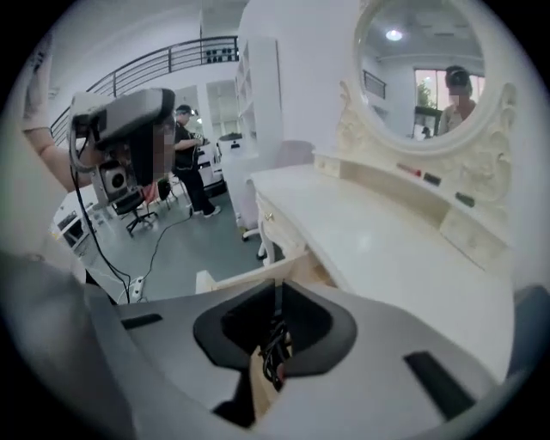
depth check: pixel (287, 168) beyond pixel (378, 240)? Yes
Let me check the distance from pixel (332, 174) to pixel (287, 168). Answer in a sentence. In the real scene, pixel (332, 174) and pixel (287, 168) are separated by 24.7cm, point to point.
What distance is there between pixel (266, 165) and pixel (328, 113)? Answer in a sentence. In the real scene, pixel (266, 165) and pixel (328, 113) are separated by 76.8cm, point to point.
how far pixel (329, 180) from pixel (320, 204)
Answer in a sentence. The 3D distance between pixel (329, 180) and pixel (320, 204) comes to 19.9cm.
